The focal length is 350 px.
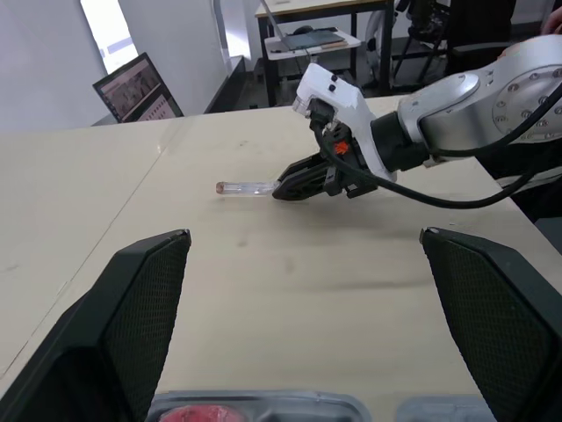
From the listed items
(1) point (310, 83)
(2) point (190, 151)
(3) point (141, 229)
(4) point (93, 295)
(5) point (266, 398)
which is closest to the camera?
(4) point (93, 295)

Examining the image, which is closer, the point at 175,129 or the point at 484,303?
the point at 484,303

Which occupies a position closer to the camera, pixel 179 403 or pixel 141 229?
pixel 179 403

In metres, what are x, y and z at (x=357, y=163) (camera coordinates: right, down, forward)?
(0.063, -0.039, 0.282)

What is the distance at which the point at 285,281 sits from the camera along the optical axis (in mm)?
272

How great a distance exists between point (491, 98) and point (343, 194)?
158 millimetres

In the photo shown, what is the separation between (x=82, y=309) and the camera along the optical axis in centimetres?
6.1

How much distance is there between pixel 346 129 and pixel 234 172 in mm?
191

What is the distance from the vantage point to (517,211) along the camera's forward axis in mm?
302

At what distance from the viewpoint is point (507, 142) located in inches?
8.95

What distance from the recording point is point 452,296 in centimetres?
8.6

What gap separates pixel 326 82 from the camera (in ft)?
0.887

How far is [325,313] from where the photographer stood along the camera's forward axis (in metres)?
0.242

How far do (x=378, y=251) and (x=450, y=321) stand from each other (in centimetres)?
19.9

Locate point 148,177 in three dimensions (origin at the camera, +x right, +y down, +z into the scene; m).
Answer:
(-0.177, -0.046, 0.463)

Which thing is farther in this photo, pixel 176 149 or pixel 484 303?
pixel 176 149

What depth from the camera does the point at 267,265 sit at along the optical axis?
11.36 inches

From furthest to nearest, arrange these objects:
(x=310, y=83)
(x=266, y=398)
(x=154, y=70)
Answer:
1. (x=154, y=70)
2. (x=310, y=83)
3. (x=266, y=398)

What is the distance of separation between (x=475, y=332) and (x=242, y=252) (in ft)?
0.796

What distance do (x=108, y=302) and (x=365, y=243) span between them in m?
0.251

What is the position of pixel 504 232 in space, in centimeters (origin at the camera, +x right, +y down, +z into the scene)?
(18.5, 1.8, 28.4)

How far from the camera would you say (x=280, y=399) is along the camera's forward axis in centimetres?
19.6
